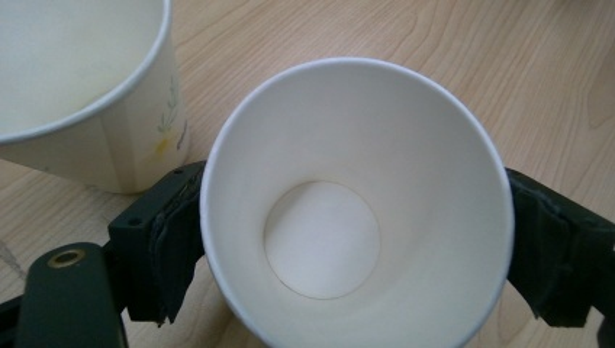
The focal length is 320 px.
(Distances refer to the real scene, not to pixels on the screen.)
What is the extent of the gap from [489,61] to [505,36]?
0.090 ft

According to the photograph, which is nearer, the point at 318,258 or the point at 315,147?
the point at 315,147

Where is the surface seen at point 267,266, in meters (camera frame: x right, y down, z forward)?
(-0.015, 0.035, 0.121)

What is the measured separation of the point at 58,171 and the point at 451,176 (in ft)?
0.367

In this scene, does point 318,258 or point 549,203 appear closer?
point 549,203

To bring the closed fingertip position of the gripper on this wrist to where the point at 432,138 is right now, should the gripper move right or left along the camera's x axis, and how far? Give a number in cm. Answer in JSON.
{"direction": "right", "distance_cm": 2.5}

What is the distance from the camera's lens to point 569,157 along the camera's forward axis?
186 millimetres

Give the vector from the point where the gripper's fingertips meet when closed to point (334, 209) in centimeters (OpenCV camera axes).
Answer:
(0.3, 0.9, 3.2)

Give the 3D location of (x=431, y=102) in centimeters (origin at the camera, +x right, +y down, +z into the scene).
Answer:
(3.2, -1.9, 8.1)

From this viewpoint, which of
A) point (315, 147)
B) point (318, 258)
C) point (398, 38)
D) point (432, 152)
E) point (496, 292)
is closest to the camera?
point (496, 292)

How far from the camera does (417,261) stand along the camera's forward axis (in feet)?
0.315

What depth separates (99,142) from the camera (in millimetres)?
81

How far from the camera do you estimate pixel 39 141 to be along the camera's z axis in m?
0.068

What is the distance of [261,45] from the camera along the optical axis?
6.99 inches

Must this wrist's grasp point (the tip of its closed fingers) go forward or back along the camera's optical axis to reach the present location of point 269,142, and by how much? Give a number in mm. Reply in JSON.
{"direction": "back", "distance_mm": 19}

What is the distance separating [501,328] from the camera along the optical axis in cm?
14.8

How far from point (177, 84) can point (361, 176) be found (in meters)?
0.076

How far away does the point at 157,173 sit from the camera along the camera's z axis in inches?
5.09

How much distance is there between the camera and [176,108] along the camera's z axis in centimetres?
10.9

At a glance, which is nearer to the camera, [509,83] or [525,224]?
[525,224]

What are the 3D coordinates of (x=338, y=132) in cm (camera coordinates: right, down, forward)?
(1.0, -1.4, 10.3)

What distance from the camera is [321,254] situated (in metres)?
0.136

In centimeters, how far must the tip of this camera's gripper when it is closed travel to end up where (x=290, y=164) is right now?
2.0

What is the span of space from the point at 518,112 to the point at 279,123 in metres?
0.171

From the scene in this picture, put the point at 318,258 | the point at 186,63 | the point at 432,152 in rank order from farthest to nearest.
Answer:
1. the point at 186,63
2. the point at 318,258
3. the point at 432,152

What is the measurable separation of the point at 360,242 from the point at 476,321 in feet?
0.252
